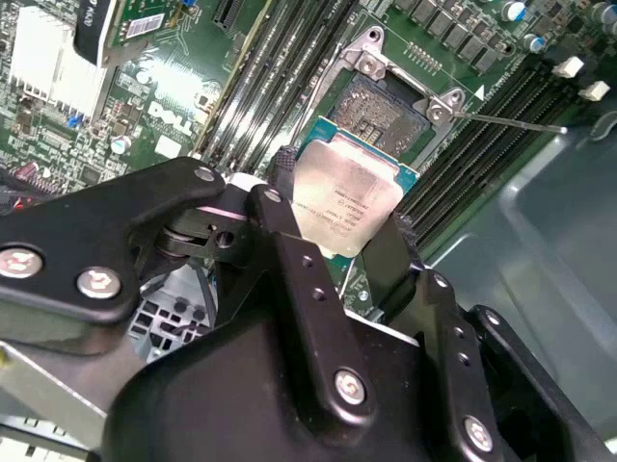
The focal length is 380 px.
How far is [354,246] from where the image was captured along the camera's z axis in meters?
0.157

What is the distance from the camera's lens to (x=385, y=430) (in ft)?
0.217

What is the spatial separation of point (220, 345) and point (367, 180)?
9.2 centimetres

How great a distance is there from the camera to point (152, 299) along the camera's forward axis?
1.016 feet

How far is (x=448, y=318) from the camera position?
0.321 ft

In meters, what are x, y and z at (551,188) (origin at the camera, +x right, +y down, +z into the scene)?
(0.135, -0.023, 0.209)

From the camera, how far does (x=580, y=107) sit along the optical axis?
0.670ft

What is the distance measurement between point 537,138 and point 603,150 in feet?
0.110

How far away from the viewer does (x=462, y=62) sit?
0.647 ft

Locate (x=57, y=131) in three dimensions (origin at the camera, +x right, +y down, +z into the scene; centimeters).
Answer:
(-14.9, -5.8, 22.6)

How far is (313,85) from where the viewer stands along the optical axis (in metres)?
0.205

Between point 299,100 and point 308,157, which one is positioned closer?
point 308,157

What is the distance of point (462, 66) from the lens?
7.81 inches

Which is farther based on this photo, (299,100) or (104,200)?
(299,100)

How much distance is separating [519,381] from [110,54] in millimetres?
172

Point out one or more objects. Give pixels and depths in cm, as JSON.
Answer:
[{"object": "open socket", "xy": [386, 103], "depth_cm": 20.8}, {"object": "cpu", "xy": [356, 192], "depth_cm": 14.3}]

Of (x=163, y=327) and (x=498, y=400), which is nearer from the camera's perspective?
(x=498, y=400)

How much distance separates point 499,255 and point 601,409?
9.5 cm
